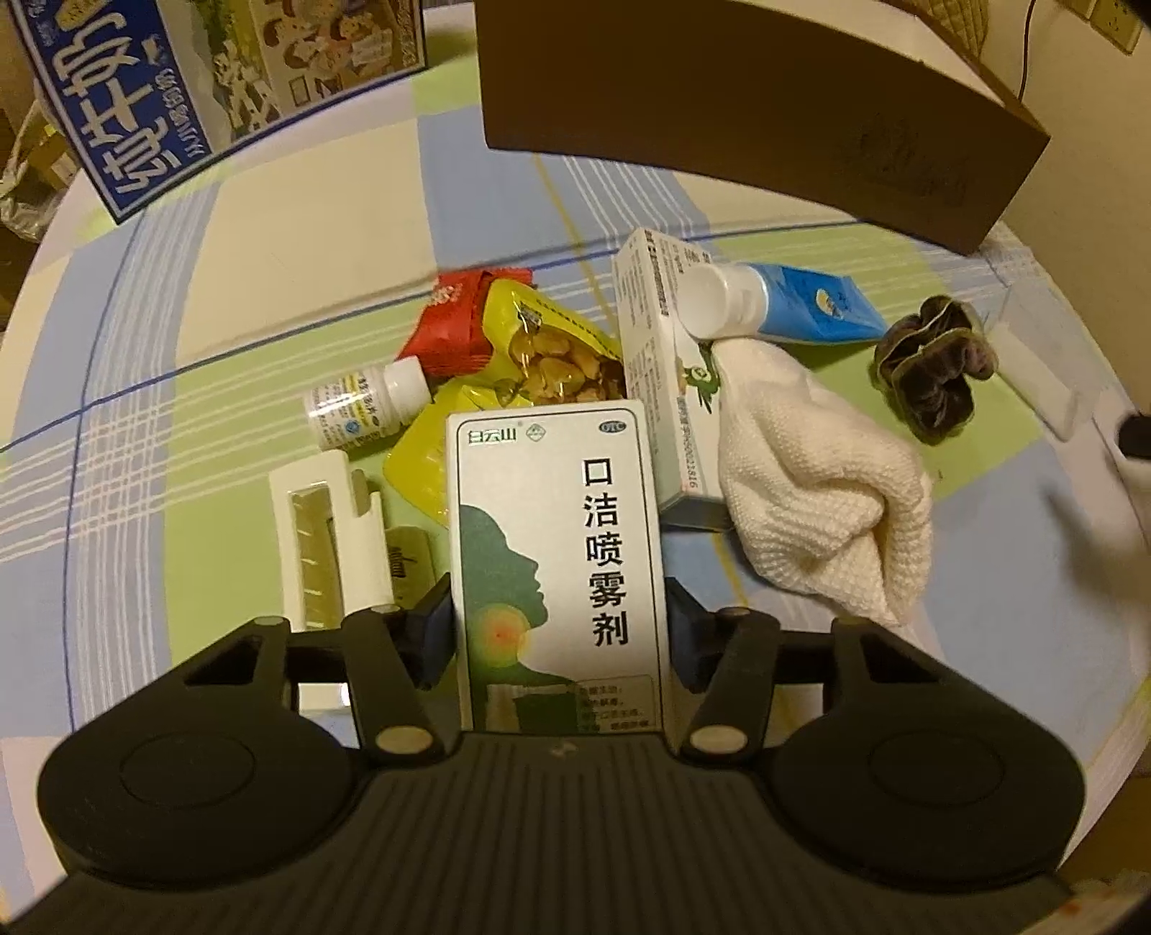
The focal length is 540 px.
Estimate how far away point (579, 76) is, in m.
0.24
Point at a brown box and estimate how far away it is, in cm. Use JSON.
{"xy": [725, 89], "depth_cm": 22.8}
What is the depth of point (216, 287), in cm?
24.3
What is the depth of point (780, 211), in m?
0.28
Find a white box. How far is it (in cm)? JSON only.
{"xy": [669, 371], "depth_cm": 18.1}
